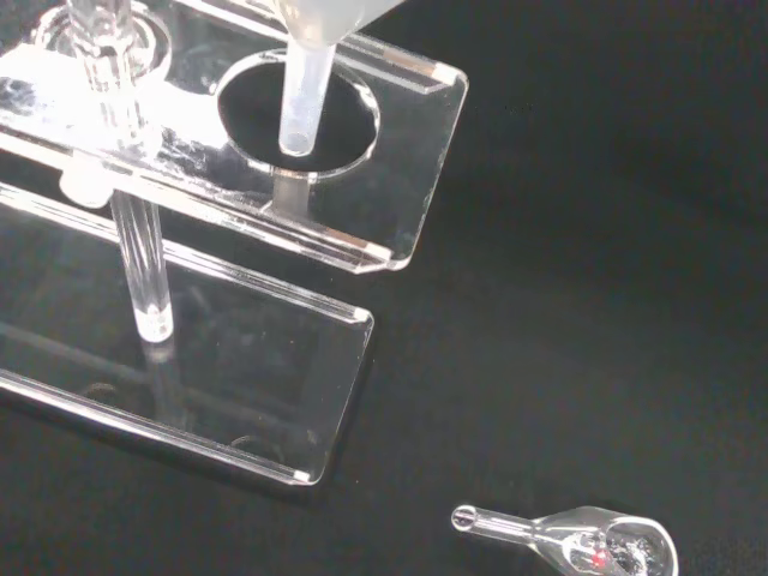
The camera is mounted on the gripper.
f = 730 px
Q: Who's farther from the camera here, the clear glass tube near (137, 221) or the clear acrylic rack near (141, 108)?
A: It would be the clear glass tube.
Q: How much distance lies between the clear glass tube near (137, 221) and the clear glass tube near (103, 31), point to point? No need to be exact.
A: It's about 8 centimetres.
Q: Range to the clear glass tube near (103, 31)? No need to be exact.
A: Roughly 21 centimetres.
